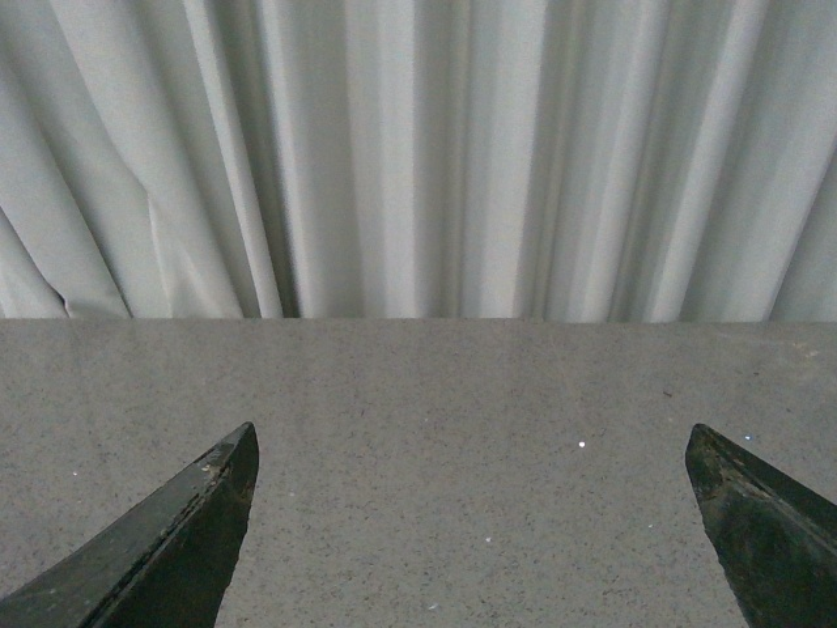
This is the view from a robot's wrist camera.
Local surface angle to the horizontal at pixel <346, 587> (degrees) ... 0°
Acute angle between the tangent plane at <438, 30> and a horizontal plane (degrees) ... 88°
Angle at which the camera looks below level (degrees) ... 30°
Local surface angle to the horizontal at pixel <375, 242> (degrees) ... 89°
